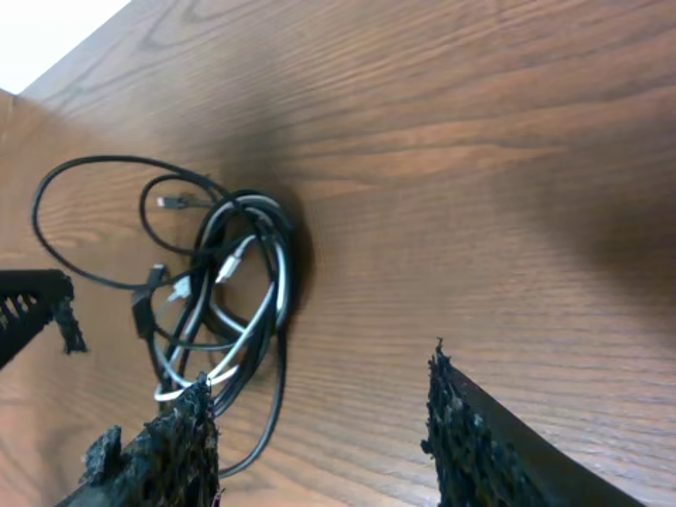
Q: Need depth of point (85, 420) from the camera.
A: 41.0cm
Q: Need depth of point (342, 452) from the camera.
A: 24.6cm
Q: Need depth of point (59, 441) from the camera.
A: 43.0cm
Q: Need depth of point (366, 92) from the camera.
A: 29.8cm
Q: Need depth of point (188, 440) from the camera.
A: 7.2cm
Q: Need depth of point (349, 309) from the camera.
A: 26.6cm
